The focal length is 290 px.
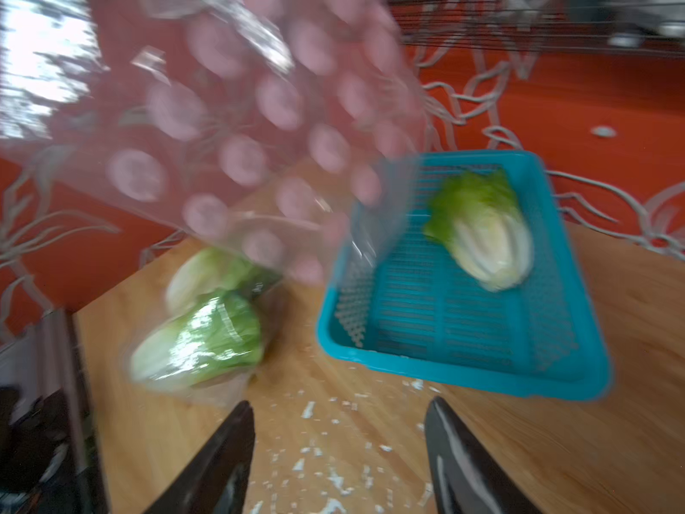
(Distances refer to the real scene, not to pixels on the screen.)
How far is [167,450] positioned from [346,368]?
0.245 m

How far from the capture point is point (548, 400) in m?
0.323

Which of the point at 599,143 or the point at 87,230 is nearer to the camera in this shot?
the point at 599,143

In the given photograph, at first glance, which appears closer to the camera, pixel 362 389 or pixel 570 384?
pixel 570 384

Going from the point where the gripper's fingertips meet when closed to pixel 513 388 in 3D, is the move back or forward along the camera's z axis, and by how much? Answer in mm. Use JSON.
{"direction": "forward", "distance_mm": 148}

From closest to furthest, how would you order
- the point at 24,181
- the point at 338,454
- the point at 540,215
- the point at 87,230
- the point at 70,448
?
the point at 338,454 → the point at 540,215 → the point at 70,448 → the point at 24,181 → the point at 87,230

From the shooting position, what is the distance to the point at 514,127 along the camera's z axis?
1.540ft

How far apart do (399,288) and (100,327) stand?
21.44 inches

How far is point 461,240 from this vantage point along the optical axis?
398 mm

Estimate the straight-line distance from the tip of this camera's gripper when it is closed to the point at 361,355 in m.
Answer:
0.197

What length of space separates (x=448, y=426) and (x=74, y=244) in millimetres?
735

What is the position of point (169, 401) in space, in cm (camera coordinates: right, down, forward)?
(-24.5, 19.1, 41.1)

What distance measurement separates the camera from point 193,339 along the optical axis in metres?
0.357

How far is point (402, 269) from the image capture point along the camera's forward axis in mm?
475

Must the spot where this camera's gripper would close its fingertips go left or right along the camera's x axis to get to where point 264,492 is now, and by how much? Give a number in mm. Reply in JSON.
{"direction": "left", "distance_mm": 86}

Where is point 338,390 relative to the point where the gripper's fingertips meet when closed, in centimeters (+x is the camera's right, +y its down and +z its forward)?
(-0.6, 11.2, 28.0)

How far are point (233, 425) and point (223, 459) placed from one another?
1.0cm

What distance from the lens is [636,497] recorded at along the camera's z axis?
0.865ft

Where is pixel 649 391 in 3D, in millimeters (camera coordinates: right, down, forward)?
(328, 134, 311)

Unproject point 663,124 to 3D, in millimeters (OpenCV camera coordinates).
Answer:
(389, -149, 345)

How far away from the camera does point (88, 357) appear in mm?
492

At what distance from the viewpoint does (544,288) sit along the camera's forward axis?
0.338 meters

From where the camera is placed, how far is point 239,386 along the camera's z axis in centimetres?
37.6

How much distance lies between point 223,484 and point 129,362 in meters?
0.522

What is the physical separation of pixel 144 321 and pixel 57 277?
0.727ft

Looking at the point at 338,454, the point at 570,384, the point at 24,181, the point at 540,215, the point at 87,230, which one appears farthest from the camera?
the point at 87,230
